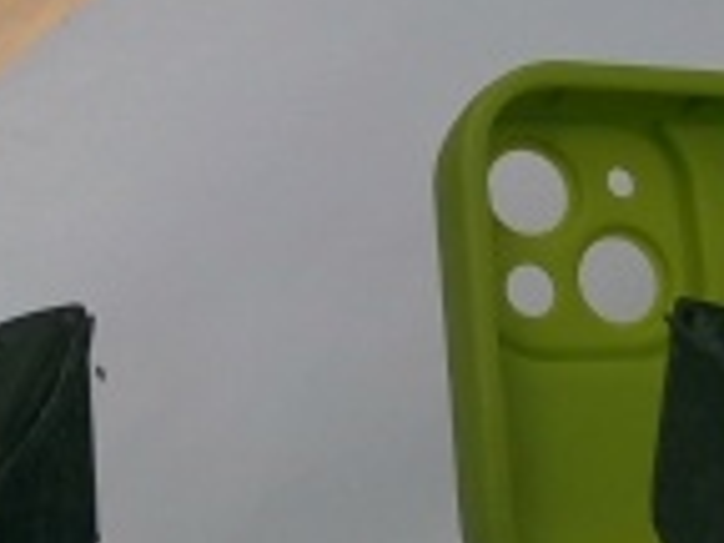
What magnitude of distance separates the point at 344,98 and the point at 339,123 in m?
0.013

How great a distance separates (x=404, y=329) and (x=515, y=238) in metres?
0.163

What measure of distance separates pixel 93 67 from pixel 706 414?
35.0 centimetres

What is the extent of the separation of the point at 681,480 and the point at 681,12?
31.5 centimetres

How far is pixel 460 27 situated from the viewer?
1.292 feet

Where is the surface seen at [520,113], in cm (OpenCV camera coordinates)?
(2.1, -2.2, 15.4)

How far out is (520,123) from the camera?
0.155 m

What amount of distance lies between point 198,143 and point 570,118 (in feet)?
0.761

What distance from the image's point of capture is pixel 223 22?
16.24 inches

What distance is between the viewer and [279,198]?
1.154ft

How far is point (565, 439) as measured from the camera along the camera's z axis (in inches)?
5.82

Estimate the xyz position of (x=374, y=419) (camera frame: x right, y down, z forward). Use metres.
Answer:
(0.003, 0.040, 0.296)

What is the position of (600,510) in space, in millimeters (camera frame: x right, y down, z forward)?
(31, 32, 147)

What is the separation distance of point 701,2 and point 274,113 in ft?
0.493

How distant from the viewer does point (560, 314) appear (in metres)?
0.151

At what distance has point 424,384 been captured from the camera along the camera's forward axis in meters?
0.302

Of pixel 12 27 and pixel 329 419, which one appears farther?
pixel 12 27

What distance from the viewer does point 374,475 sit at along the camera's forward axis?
0.936 feet

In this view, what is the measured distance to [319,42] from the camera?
1.307 feet
